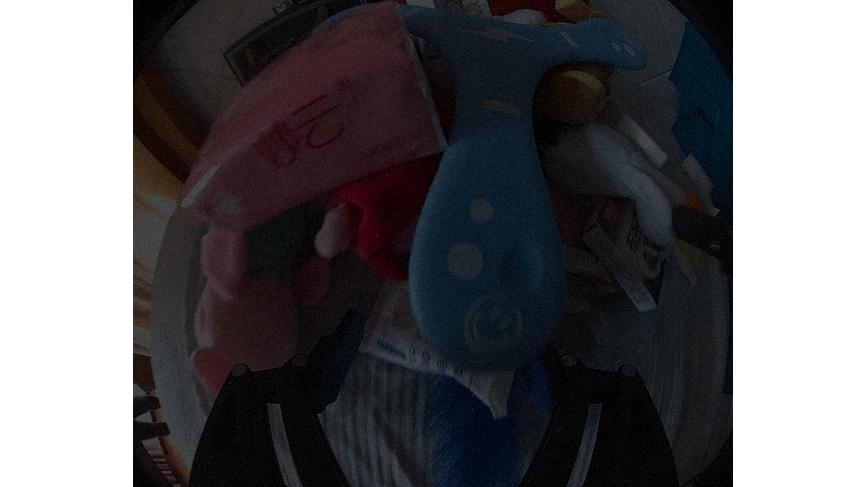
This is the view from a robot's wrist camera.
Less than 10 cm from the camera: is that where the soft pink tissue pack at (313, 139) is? Yes
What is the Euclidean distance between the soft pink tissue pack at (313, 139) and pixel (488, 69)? About 7.6 cm.
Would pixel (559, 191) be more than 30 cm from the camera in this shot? No
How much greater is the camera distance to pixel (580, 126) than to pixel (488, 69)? 3.2 cm, approximately.
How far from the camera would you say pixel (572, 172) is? It's roughly 12.2 cm from the lens.
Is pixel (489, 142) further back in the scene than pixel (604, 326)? No
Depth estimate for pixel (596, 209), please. 12.9 cm.
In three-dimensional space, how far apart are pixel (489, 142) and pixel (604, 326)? My estimate is 15.8 cm.
